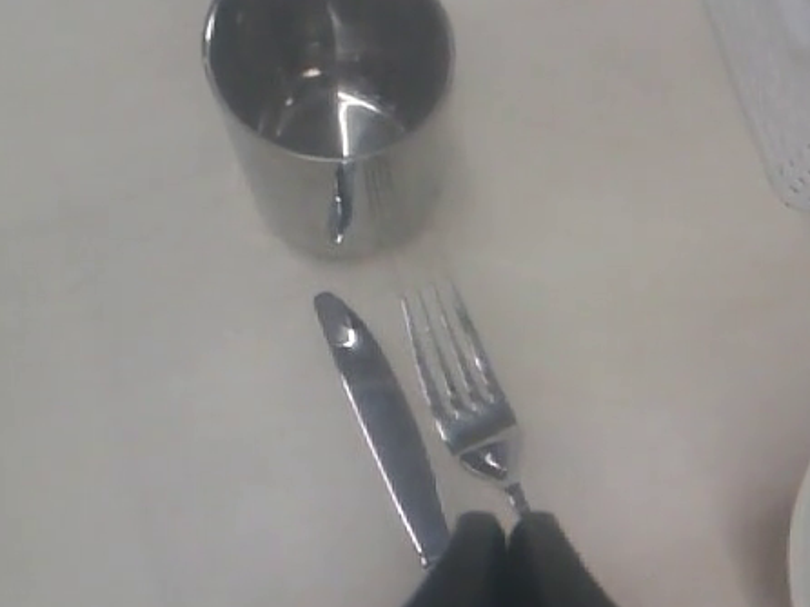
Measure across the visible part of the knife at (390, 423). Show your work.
Actual size ≈ 1.6 cm
Endpoints: (364, 435), (410, 414)
Size in the image = √((410 - 364)² + (435 - 414)²) = 51 px
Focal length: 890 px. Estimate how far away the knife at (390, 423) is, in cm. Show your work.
Distance from the camera = focal length × actual size / size in the image = 890 × 1.6 / 51 = 27.9 cm
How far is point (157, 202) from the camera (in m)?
0.31
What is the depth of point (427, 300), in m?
0.31
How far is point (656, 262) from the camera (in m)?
0.33
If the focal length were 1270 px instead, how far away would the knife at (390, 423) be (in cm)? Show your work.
Distance from the camera = focal length × actual size / size in the image = 1270 × 1.6 / 51 = 39.8 cm
